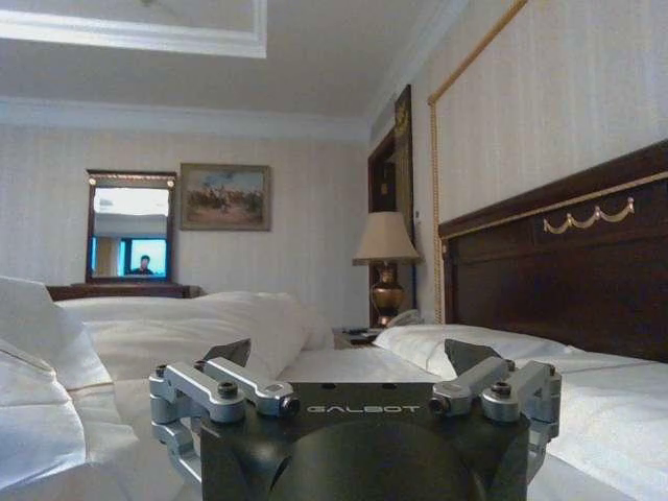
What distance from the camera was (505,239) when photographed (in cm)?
158.7

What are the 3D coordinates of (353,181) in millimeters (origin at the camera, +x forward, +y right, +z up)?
(3807, 223, 677)

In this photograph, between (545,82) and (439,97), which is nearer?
(545,82)

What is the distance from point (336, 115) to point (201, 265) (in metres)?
1.82

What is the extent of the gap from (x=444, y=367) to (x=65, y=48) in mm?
3065

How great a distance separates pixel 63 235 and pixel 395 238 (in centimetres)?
276.1

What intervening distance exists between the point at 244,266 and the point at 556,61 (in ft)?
9.15

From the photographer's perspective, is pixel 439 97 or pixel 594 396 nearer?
pixel 594 396

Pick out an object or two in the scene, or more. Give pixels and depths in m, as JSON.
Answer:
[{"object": "dark headboard", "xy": [564, 271], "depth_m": 1.271}]

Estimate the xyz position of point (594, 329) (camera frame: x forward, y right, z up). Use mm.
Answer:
(1153, 754, -215)

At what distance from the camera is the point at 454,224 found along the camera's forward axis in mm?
1945

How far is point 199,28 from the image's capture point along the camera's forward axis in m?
2.67

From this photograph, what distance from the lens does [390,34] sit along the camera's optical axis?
2595 mm

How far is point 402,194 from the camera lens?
2.84 meters

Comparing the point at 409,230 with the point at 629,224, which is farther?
the point at 409,230

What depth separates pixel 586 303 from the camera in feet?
3.88

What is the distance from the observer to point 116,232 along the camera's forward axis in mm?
3402

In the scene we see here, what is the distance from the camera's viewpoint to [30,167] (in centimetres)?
335.7
